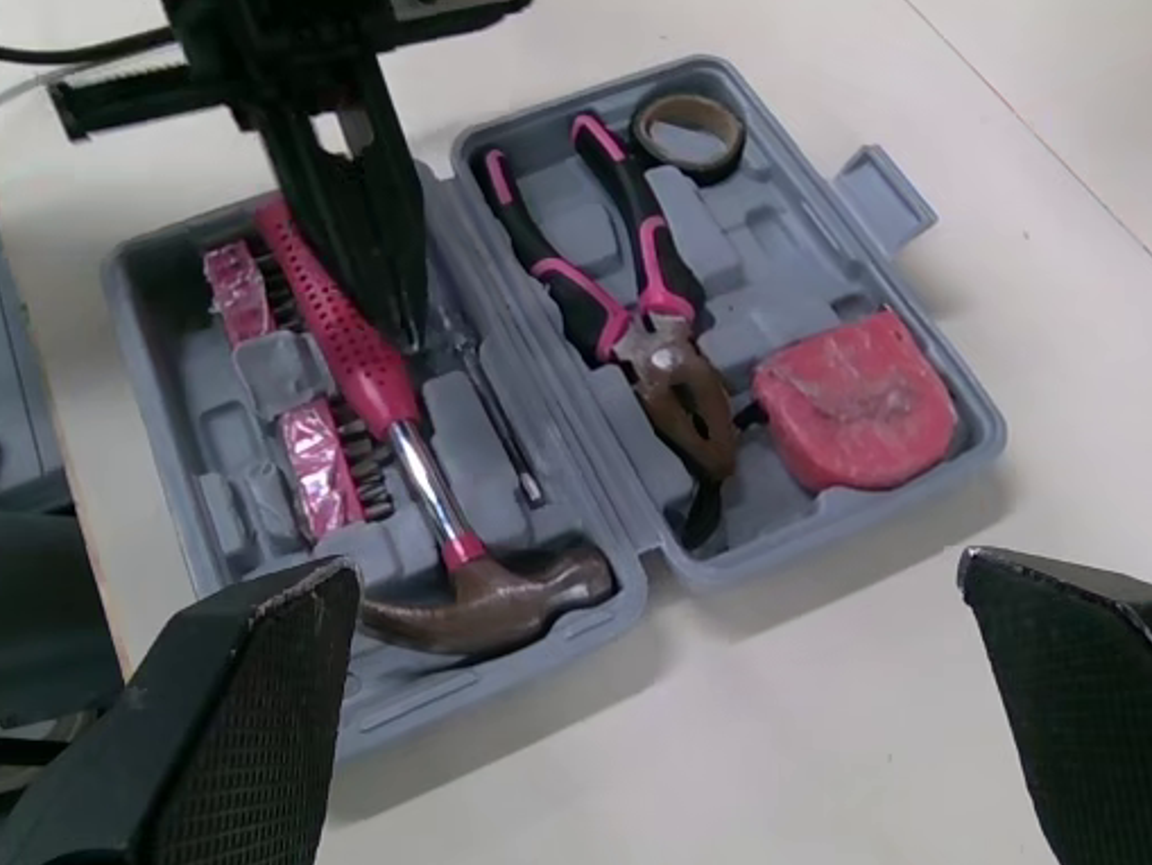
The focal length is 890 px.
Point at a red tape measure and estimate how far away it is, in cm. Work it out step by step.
Position in the image: (852, 392)
Edges: (779, 445), (937, 372)
Span in pixels = √((937 − 779)² + (445 − 372)²) = 174 px
Real span ≈ 5.8 cm
Depth = focal length × real span / span in pixels = 890 × 5.8 / 174 = 29.7 cm
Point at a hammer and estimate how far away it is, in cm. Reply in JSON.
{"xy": [494, 594], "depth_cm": 25.5}
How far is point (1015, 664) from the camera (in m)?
0.093
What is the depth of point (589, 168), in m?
0.336
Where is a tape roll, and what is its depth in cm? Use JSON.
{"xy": [682, 130], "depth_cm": 34.6}
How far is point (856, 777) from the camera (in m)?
0.252
